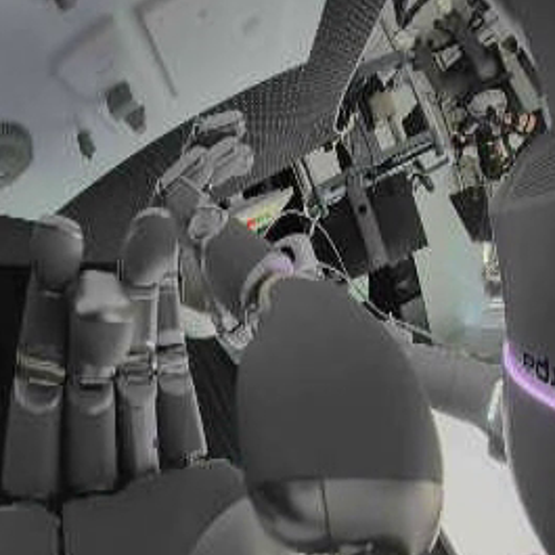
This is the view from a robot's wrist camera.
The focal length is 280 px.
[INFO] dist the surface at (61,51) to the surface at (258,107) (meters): 0.277
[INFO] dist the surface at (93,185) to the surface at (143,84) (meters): 0.159
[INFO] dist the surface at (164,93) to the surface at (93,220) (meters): 0.272
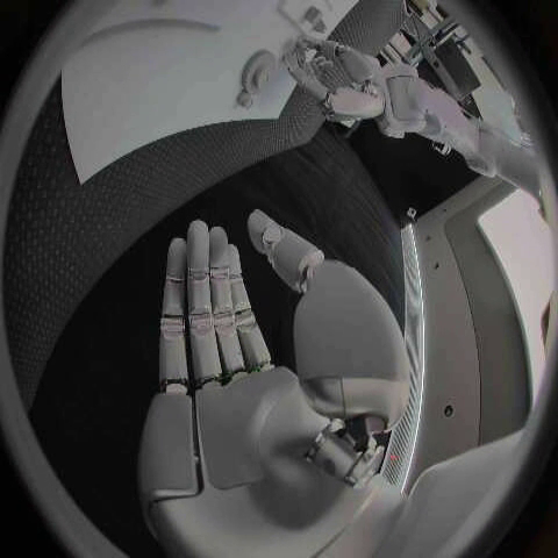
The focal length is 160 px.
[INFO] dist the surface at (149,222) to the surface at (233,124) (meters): 0.201
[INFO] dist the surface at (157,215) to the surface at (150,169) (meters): 0.091
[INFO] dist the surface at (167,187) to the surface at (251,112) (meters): 0.186
